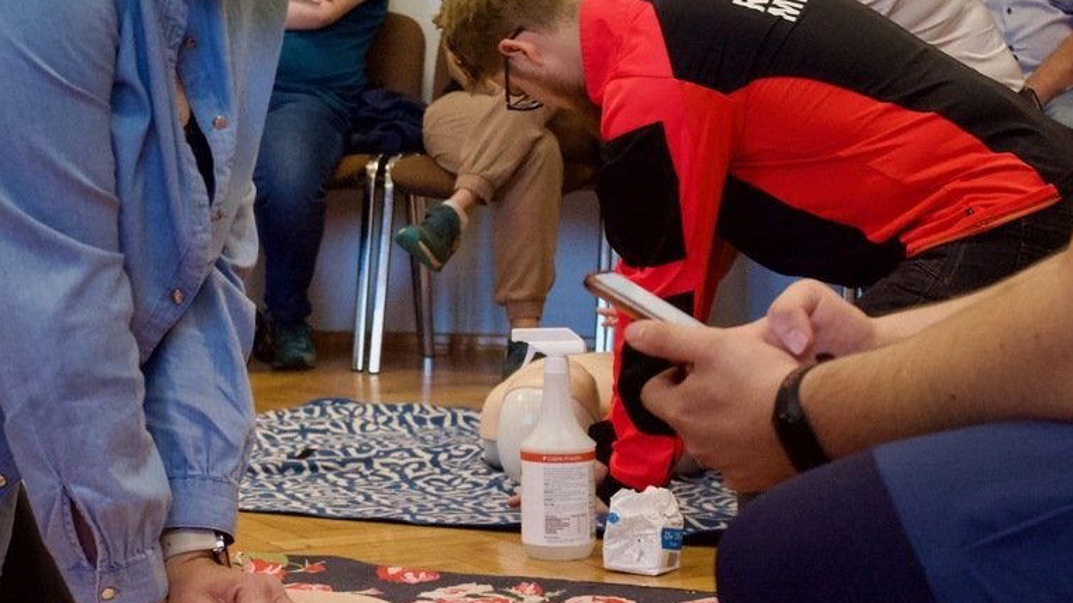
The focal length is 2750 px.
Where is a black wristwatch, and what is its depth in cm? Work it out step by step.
Pixel: (797, 421)
Edges: (793, 371), (801, 471)
Size in pixels = √((801 - 793)² + (471 - 371)²) = 100 px
True size ≈ 6.5 cm
Distance = focal length · true size / size in pixels = 2750 · 6.5 / 100 = 178.8 cm
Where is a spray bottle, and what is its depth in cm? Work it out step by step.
Pixel: (556, 458)
Edges: (552, 327), (560, 560)
Size in pixels = √((560 - 552)² + (560 - 327)²) = 233 px
True size ≈ 23.4 cm
Distance = focal length · true size / size in pixels = 2750 · 23.4 / 233 = 276.2 cm
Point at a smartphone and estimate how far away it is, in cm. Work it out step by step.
Pixel: (635, 299)
Edges: (585, 278), (700, 324)
Size in pixels = √((700 - 585)² + (324 - 278)²) = 124 px
True size ≈ 8.4 cm
Distance = focal length · true size / size in pixels = 2750 · 8.4 / 124 = 186.3 cm
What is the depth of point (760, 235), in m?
2.855
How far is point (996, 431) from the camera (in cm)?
166.7
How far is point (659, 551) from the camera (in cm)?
270.6
